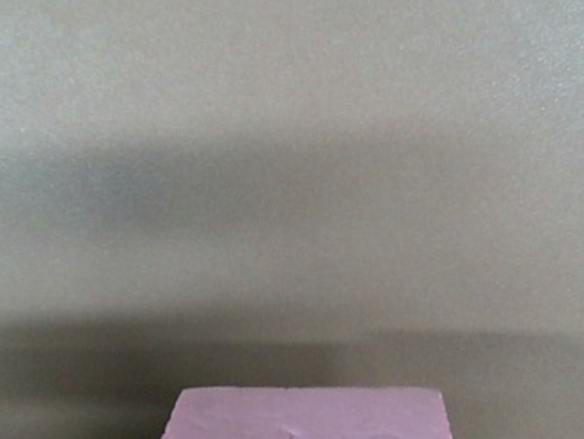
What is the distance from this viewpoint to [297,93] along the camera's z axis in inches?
8.44

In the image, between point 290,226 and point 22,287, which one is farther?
point 22,287

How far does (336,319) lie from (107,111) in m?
0.098

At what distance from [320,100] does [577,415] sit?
0.428 ft

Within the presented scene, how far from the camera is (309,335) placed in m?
0.226

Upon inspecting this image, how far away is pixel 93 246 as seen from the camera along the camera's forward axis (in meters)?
0.236

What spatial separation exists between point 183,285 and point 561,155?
0.417 ft

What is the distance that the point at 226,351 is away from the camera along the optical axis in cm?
23.3

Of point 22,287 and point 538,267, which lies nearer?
point 538,267

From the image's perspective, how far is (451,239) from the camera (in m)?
0.212

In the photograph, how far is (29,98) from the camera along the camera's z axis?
0.232 m

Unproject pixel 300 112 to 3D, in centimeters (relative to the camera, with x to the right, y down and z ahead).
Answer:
(0.3, -3.2, 21.5)

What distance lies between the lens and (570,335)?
209 mm

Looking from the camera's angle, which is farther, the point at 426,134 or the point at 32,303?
the point at 32,303

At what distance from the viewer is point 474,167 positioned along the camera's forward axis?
0.679 feet

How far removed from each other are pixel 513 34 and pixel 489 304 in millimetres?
81

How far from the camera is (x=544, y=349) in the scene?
0.693ft

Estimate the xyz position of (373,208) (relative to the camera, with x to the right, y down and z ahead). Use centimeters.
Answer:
(2.6, -0.3, 21.5)

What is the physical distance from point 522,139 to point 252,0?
0.090 m

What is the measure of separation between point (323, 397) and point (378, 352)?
0.064m

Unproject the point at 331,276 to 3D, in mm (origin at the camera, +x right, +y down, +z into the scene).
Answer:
(13, 19, 221)
